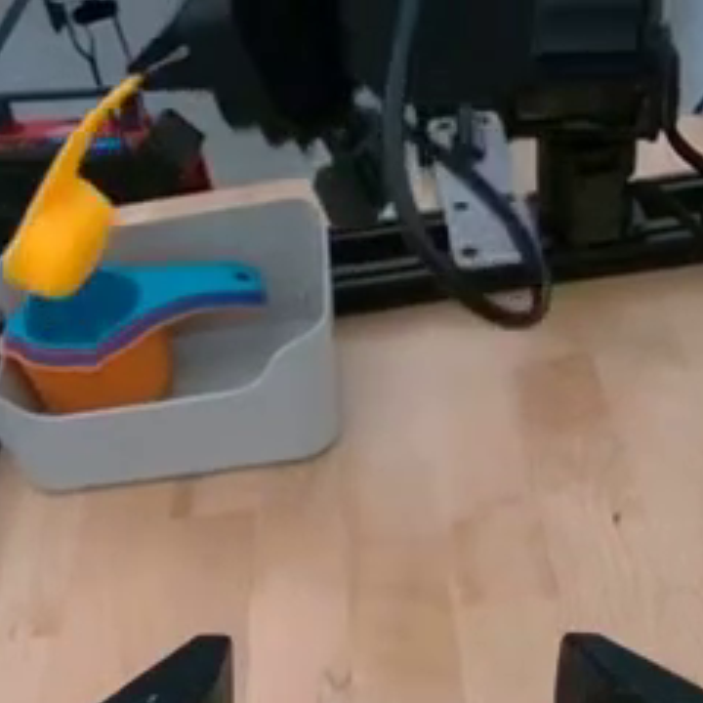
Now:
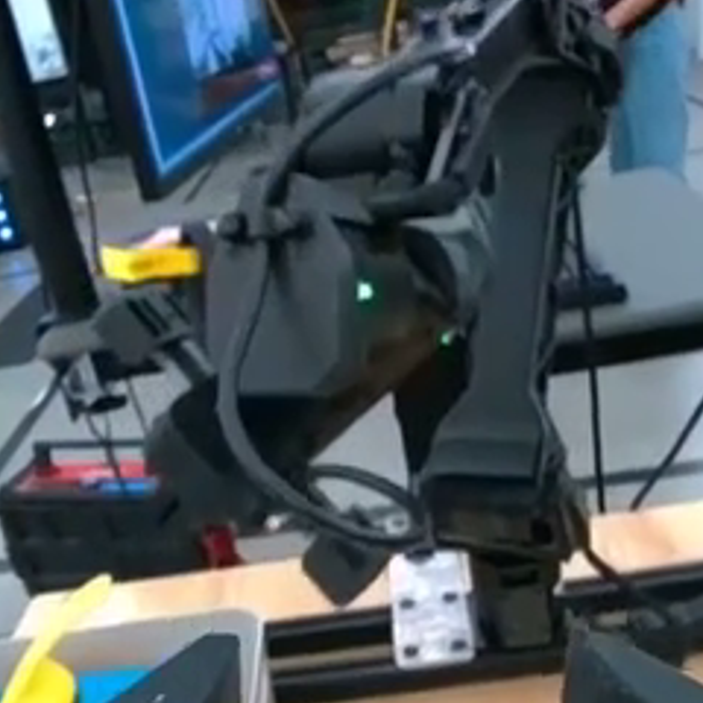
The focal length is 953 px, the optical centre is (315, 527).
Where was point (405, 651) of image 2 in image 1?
[464, 253]
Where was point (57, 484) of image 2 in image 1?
[21, 143]
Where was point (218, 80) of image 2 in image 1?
out of view
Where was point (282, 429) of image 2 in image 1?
moved
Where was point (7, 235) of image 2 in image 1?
out of view
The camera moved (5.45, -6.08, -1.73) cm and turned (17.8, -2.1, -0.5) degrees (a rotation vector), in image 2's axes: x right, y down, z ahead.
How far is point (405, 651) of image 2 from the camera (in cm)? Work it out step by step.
In image 1: (464, 253)
Lens distortion: small
Without the rotation = (464, 253) rotated by (-17.8, 2.1, 0.5) degrees = (495, 557)
Shift in y = 557 - 651 = -94 px
Pixels from centre = 557 - 527 = 30 px
Depth = (focal length * move down - pixels from centre * move ahead) / shift = (953 * (-6.08) - 30 * (-1.73)) / (-94) = (-5794.24 - (-51.9)) / (-94) = -5742.34 / (-94) = 61.1 cm
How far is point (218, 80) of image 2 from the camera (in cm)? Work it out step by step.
In image 1: out of view, so can't triangulate
Estimated depth: about 99.8 cm
